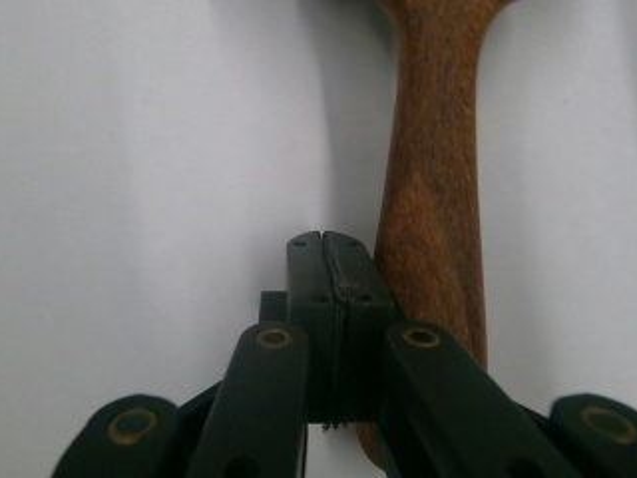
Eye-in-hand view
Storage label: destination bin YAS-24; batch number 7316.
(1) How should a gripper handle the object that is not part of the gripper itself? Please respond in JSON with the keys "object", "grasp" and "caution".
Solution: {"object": "long brown wooden piece", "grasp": "open the jaws and close them across the narrow part of the shaft", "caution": "use moderate force to avoid slipping on or marking the smooth wood"}
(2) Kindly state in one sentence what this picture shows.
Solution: The picture shows a closed black gripper in front of a long, brown wooden object on a plain white background.
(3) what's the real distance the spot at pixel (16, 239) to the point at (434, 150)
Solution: 10.2 centimeters
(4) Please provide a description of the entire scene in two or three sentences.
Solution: A black gripper with its jaws closed together extends into view from the bottom of the image. Just beyond it, a smooth, brown wooden object with a long, handle-like shape rests against a plain white background. Soft shadows fall on the background, and no other distinct objects are visible.
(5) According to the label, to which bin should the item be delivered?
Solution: Bin YAS-24.
